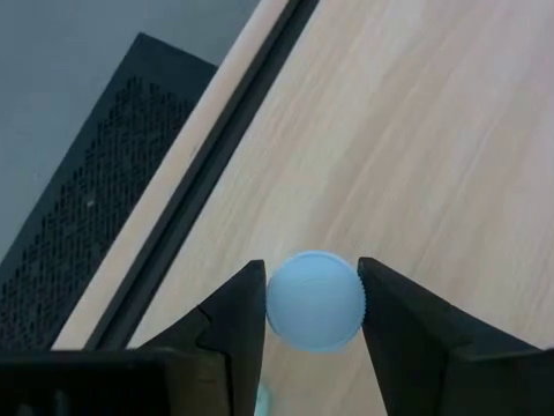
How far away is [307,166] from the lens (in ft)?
0.654

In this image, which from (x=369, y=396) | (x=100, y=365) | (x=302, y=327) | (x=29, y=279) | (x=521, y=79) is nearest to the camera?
(x=100, y=365)

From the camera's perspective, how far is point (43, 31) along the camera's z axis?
121.8 centimetres

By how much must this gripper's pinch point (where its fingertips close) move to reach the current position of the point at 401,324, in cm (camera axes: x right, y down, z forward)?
(1.5, 0.3, -3.4)

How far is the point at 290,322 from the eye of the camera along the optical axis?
0.338 ft

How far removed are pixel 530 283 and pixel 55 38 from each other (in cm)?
145.5

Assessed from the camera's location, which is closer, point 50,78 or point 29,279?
point 29,279

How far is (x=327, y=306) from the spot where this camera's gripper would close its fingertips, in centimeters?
1.1

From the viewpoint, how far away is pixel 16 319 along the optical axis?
1.701 ft

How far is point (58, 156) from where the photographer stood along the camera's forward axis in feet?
3.736

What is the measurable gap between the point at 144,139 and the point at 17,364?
0.553 m

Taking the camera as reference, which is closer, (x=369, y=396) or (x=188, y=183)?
(x=369, y=396)

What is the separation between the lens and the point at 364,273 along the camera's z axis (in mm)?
98

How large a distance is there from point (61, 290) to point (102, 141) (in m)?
0.221

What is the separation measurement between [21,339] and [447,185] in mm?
580

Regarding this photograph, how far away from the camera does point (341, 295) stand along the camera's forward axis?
103 millimetres

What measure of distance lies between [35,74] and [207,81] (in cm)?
95.8

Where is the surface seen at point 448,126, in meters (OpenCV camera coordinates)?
(0.091, -0.043, 0.198)

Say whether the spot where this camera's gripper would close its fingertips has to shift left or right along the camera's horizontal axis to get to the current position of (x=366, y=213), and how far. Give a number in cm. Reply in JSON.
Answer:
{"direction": "right", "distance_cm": 3.6}

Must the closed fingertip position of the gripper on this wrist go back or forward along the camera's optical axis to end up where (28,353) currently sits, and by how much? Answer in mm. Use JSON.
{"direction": "back", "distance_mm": 73}

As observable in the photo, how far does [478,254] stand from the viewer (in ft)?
0.609

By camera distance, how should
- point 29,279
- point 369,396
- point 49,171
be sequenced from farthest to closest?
1. point 49,171
2. point 29,279
3. point 369,396

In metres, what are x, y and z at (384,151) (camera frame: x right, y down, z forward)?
(0.057, -0.030, 0.198)

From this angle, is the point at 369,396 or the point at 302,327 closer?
the point at 302,327

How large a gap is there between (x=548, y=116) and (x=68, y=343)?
0.991 ft

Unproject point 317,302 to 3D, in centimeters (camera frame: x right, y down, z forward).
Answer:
(1.1, 2.6, 10.3)

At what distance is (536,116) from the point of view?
7.70 inches
